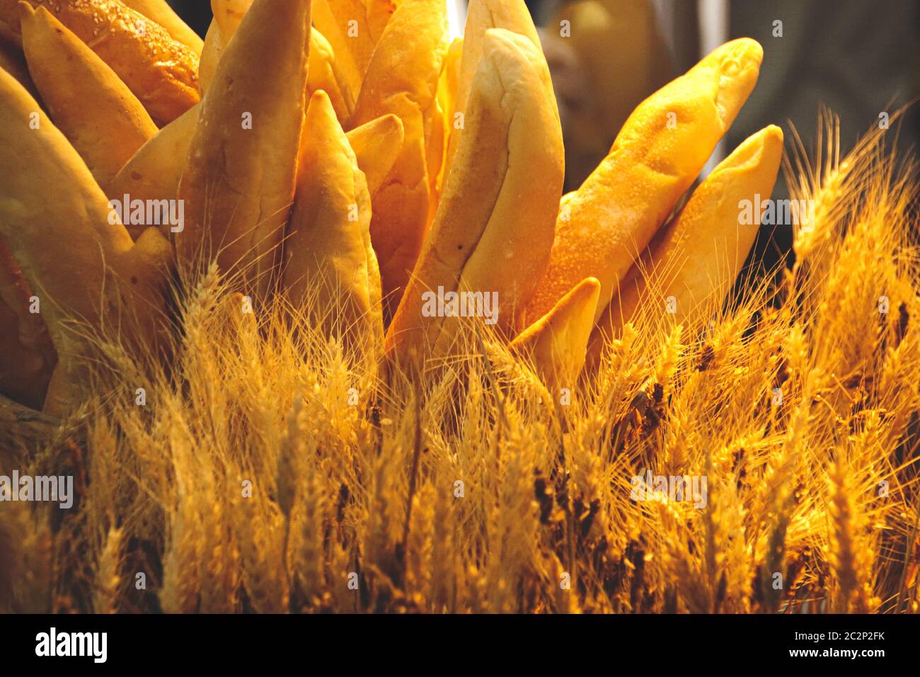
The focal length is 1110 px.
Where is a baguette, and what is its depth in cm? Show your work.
Location: (491, 200)
Edge pixels: (441, 355), (536, 48)
Apparent size = √((536 − 441)² + (355 − 48)²) = 321 px
Physical size ≈ 22.0 cm
Depth = focal length × physical size ÷ apparent size = 1110 × 22.0 ÷ 321 = 76.1 cm
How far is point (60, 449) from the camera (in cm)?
68.4
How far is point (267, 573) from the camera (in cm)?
62.4
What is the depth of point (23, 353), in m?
0.774
